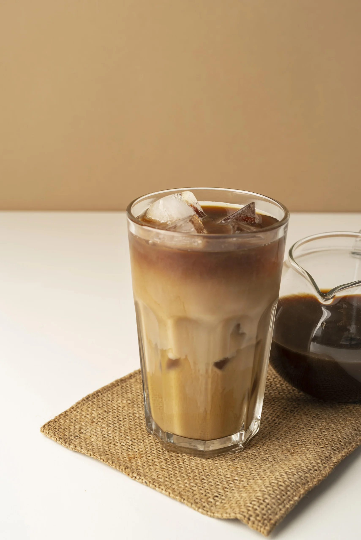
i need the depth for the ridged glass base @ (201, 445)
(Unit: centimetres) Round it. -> around 47cm
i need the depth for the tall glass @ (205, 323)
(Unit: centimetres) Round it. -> around 44cm
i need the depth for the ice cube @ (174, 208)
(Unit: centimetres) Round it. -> around 45cm
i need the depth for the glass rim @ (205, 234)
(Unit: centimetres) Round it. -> around 41cm
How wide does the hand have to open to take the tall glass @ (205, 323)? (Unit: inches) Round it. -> around 3in
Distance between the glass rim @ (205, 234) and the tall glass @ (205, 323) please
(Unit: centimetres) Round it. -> around 5cm
